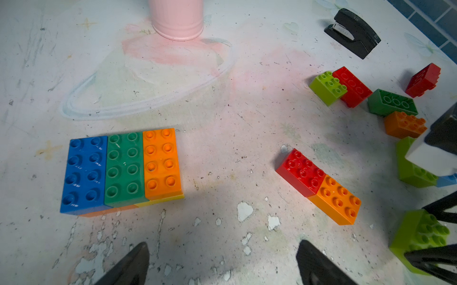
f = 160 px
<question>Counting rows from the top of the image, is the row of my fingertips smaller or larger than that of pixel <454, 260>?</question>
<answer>Smaller</answer>
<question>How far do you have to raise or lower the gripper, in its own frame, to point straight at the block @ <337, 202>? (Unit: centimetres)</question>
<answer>3.9 centimetres down</answer>
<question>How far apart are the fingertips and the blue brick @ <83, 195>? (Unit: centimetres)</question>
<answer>~12.6 centimetres</answer>
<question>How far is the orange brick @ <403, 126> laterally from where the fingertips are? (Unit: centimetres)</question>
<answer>27.6 centimetres right</answer>
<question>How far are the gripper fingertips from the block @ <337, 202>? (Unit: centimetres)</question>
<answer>~15.0 centimetres</answer>
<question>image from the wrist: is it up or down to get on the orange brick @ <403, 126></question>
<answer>Up</answer>
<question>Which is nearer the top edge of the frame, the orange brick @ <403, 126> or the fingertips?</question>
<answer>The orange brick @ <403, 126></answer>
